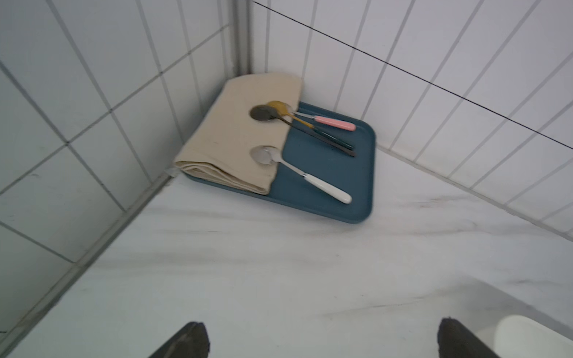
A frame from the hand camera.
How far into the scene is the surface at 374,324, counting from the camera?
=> about 0.301 m
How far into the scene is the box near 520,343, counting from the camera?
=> about 0.293 m
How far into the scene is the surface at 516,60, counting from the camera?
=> about 0.321 m
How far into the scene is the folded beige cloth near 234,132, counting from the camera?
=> about 0.422 m
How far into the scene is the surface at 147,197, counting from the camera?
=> about 0.394 m
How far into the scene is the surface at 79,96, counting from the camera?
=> about 0.283 m
